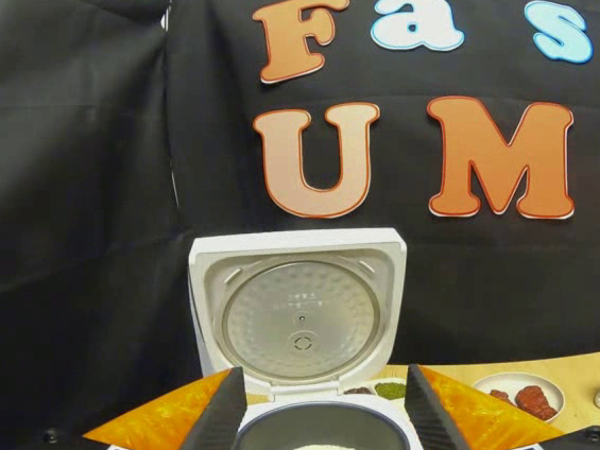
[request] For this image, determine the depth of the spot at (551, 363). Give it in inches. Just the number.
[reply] 22.2
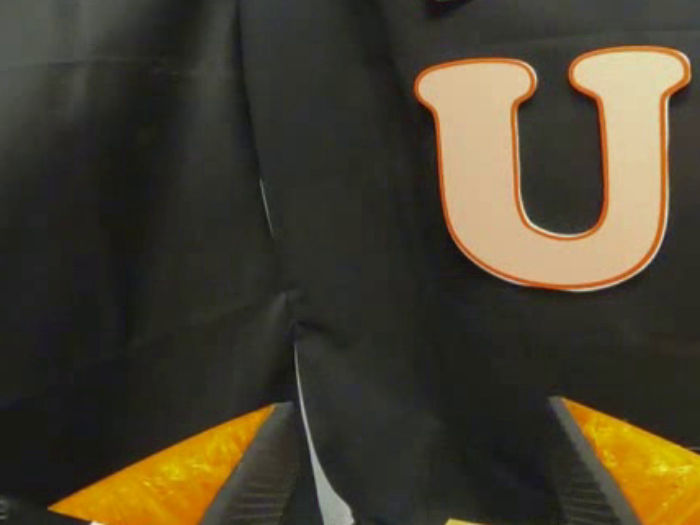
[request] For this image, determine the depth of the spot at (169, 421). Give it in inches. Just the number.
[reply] 25.9
